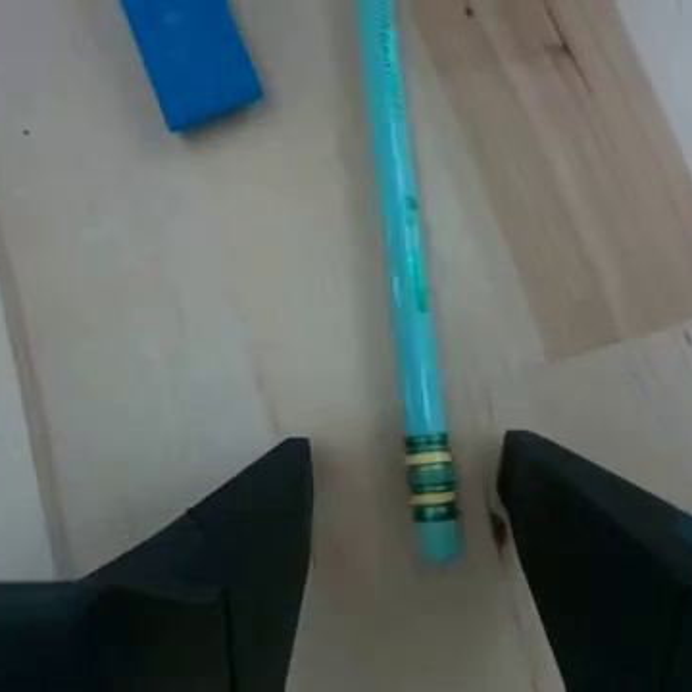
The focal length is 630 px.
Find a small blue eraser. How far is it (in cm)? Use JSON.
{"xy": [193, 49], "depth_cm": 10.3}
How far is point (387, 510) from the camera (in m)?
0.096
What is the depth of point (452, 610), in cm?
9.4
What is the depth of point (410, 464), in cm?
9.5
